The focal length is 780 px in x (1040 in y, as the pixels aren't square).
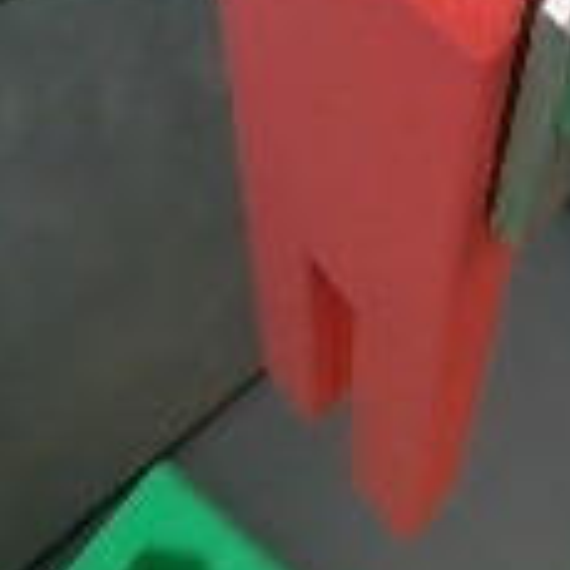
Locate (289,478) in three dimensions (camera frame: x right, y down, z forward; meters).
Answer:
(0.004, 0.084, 0.458)

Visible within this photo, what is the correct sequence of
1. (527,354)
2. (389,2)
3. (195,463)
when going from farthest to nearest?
(527,354) → (195,463) → (389,2)

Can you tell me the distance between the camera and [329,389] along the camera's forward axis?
0.238 meters

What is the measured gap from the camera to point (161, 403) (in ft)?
1.487

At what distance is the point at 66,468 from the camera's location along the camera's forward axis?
42.2cm

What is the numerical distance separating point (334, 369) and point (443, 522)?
9.57 inches

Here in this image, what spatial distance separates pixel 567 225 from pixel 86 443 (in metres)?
0.389

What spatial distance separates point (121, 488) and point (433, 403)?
0.310m

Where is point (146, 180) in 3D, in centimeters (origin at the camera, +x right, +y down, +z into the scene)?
(-7.9, -4.6, 45.3)

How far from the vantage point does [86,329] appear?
0.431m

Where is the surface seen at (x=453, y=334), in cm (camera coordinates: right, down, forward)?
(3.3, 0.7, 15.3)

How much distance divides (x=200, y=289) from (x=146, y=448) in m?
0.075

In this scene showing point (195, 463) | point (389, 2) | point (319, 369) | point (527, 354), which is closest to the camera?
point (389, 2)

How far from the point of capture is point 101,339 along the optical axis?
0.435m

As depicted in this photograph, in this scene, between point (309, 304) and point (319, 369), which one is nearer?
point (309, 304)

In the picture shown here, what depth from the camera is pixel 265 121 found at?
164 millimetres

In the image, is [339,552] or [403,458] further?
[339,552]

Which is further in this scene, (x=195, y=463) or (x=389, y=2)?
(x=195, y=463)

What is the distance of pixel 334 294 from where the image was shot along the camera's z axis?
20.7 cm

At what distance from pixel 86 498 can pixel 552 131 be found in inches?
14.30

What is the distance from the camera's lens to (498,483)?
46.6cm

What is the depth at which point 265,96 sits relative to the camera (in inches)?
6.25

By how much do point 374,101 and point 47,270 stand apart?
0.324m
